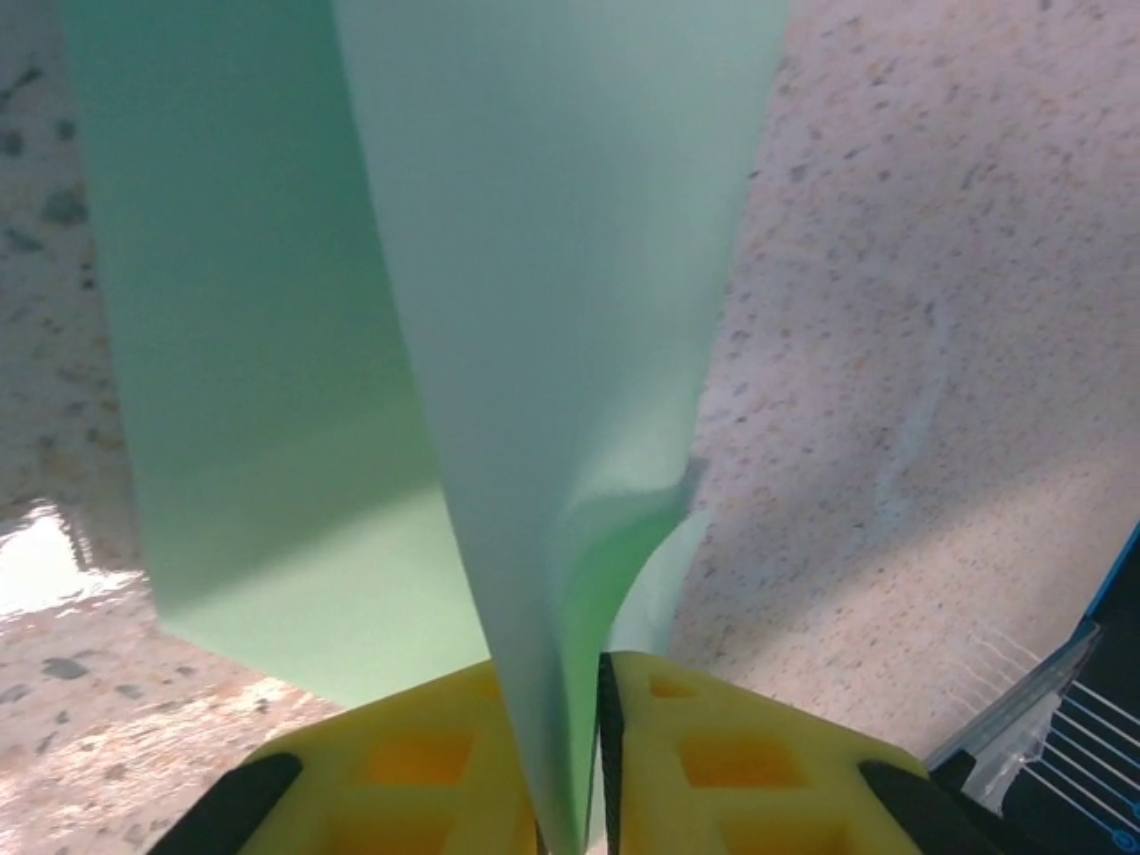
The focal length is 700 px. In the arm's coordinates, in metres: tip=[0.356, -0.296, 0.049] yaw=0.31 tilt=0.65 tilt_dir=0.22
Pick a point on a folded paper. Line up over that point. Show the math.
Folded paper: at (537, 321)
Going straight down, the gripper lands at: (460, 549)
Error right in the image ~ 0.018 m
Error up in the image ~ 0.035 m
Image right, in the arm's axes = (cos(yaw), sin(yaw)) = (cos(0.31), sin(0.31)) = (0.952, 0.305)
Image up, in the arm's axes = (-sin(yaw), cos(yaw)) = (-0.305, 0.952)
Move = error right * image right + error up * image up = 0.018 * (0.952, 0.305) + 0.035 * (-0.305, 0.952) = (0.006, 0.039) m
Goal = tip + move = (0.356, -0.296) + (0.006, 0.039) = (0.362, -0.257) m
Length of the move = sqrt(0.006**2 + 0.039**2) = 0.039 m
Already lined up (within 0.02 m)? 0.039 >= 0.02, so no
